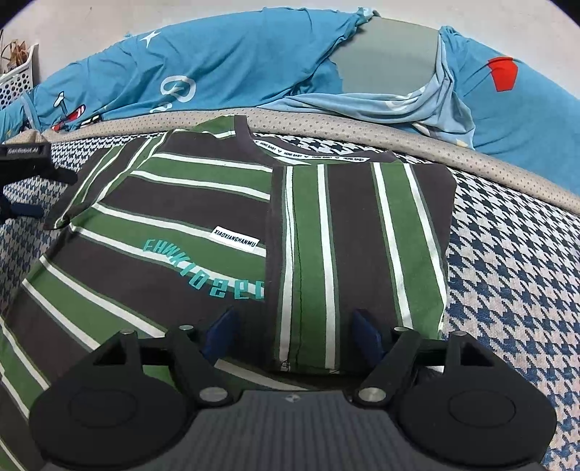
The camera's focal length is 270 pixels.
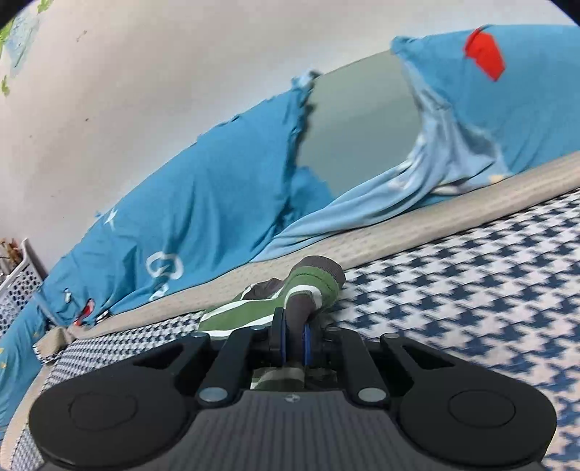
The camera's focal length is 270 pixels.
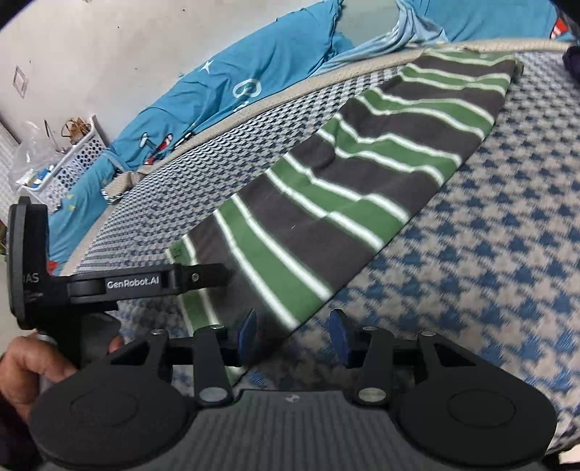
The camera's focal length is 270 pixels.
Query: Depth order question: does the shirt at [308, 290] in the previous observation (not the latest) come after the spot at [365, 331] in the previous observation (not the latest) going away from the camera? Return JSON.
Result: {"answer": false}
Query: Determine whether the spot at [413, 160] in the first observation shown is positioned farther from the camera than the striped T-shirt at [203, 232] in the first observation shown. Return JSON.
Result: {"answer": true}
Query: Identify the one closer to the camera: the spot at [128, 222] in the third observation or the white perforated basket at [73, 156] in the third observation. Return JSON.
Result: {"answer": "spot at [128, 222] in the third observation"}
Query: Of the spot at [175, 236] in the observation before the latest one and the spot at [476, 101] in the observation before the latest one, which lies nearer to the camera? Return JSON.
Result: {"answer": "spot at [476, 101] in the observation before the latest one"}
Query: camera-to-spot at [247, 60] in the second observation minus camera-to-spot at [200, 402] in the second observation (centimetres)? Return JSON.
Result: {"answer_cm": 21.9}
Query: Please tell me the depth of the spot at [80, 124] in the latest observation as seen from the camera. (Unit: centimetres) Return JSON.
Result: {"answer_cm": 74.0}
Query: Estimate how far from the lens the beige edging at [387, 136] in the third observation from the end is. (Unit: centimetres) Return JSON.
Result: {"answer_cm": 28.2}
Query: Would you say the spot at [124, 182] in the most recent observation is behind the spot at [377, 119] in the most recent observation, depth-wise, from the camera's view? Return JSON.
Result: {"answer": true}
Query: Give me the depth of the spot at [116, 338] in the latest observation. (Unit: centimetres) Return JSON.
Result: {"answer_cm": 18.4}
